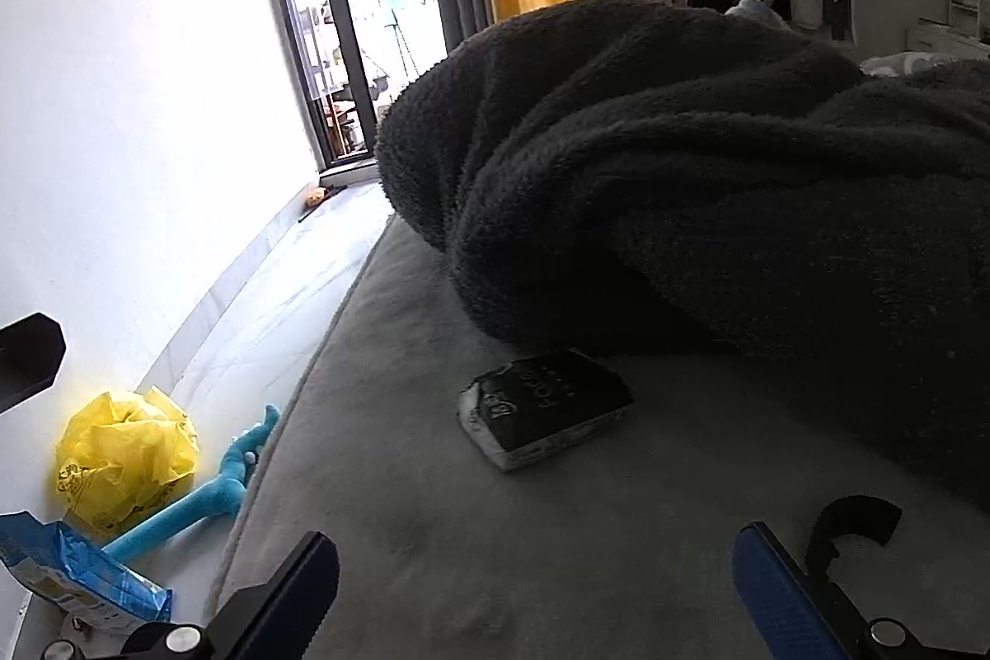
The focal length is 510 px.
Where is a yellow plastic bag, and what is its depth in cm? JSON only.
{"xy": [123, 458], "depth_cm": 73.5}
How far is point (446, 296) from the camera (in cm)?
35.9
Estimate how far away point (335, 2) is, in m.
1.563
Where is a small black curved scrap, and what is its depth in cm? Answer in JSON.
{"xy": [853, 518], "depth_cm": 18.0}
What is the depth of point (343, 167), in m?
1.995
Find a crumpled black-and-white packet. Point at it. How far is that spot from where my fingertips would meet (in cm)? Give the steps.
Where the fingertips would meet: pixel (538, 527), depth ≈ 12.9 cm
Crumpled black-and-white packet: pixel (545, 407), depth ≈ 23.3 cm
Forward = object depth - fingertip depth = 23.3 - 12.9 = 10.4 cm
Right of the fingertips ≈ 0.4 cm
Down from the fingertips ≈ -2.7 cm
Straight-line distance = sqrt(forward^2 + right^2 + down^2) = sqrt(10.4^2 + 0.4^2 + (-2.7)^2) = 10.8 cm
